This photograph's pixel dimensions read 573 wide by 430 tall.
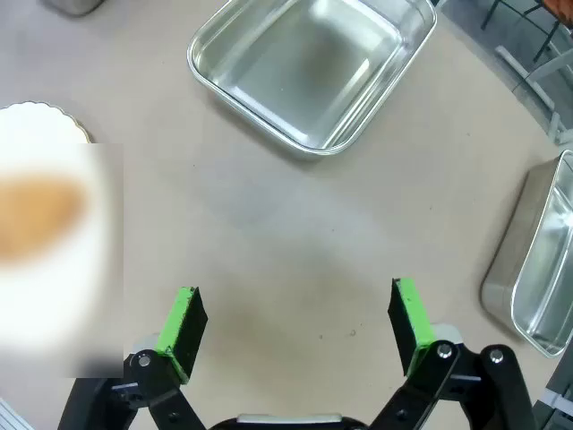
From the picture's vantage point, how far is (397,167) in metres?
0.29

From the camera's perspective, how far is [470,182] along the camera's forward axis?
0.953ft

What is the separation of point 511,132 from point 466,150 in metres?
0.08

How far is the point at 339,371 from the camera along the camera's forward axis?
0.27 m

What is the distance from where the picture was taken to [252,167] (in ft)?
0.94

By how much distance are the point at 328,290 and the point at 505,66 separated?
1.69 meters

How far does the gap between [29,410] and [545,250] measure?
0.63m

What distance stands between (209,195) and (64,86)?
0.23 metres

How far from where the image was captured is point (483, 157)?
0.29 metres

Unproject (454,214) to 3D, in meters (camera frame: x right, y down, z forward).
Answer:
(0.167, -0.010, 0.286)

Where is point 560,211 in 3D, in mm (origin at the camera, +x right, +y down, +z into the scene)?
(350, -17, 301)

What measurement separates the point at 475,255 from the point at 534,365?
0.17 m

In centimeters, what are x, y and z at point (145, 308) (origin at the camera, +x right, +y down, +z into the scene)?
(-12.1, 7.4, 26.7)

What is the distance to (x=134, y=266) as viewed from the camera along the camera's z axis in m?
0.27

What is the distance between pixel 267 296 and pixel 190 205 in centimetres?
10.4

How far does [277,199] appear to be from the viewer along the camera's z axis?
0.28m

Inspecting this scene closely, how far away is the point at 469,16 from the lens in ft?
4.07

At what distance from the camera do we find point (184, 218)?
281mm
